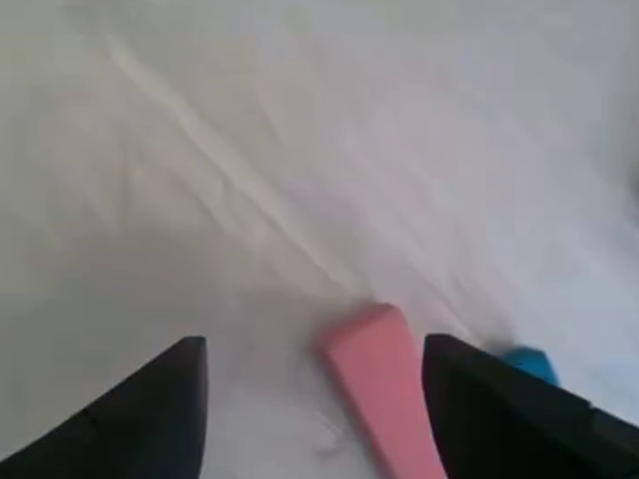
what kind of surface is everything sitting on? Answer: a creased, whitish cloth-like surface
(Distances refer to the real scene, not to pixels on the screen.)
how far is it the point at [92, 101] to the point at [333, 292]
Round it. Say it as you would aloud. Answer: nine centimetres
Estimate the true distance between the pink bar @ [398, 429] and the point at [294, 56]. Round it. Say it as you would aloud. Answer: eleven centimetres
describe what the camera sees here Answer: Two dark gripper fingers reach in from the bottom over a creased whitish surface, with a pink block between them and a blue object partly hidden behind the right finger.
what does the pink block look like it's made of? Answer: It looks like painted wood or plastic, though the blur makes it hard to tell which.
